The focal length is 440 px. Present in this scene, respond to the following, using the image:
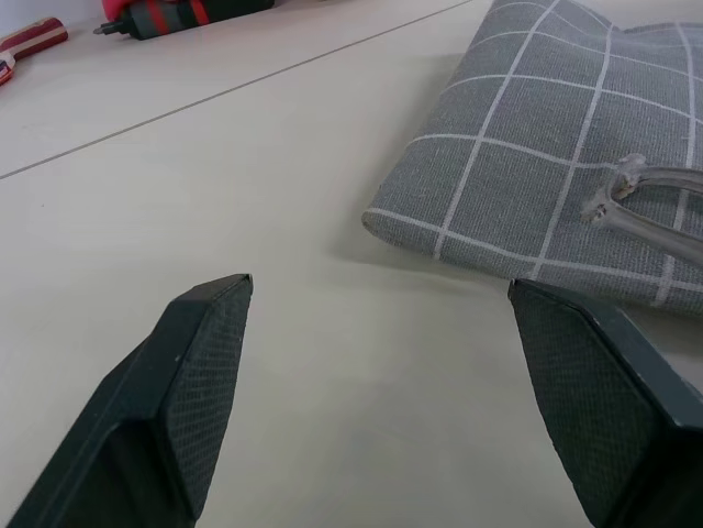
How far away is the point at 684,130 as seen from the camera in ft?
0.502

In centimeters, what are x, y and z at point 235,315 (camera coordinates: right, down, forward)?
(-2.3, 1.0, 8.9)

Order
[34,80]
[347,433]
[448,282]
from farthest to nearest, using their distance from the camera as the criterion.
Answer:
1. [34,80]
2. [448,282]
3. [347,433]

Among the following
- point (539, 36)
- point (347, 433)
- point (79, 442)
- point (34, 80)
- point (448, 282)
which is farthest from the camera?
point (34, 80)

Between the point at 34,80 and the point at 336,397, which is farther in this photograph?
the point at 34,80

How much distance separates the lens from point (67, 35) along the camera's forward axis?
482mm

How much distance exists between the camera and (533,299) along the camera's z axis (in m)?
0.089

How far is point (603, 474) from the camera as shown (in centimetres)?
6.5

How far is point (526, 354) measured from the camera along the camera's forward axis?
0.093 meters

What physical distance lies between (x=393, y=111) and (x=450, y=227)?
11.1 cm

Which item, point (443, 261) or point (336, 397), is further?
point (443, 261)

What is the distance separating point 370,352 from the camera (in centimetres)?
12.9

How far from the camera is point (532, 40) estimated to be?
19.7cm

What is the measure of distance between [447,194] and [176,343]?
11.4cm

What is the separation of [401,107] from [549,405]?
0.192m

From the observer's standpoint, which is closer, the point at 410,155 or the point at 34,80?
the point at 410,155

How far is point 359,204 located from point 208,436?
124 millimetres

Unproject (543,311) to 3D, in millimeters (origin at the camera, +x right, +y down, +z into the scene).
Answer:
(38, 9, 84)

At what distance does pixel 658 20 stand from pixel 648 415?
30.7 centimetres

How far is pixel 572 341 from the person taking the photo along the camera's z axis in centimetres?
7.4

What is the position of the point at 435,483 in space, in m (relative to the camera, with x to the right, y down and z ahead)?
(0.020, 0.049, 0.097)

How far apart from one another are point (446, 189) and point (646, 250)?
0.210 feet

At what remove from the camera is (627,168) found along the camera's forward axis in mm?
139
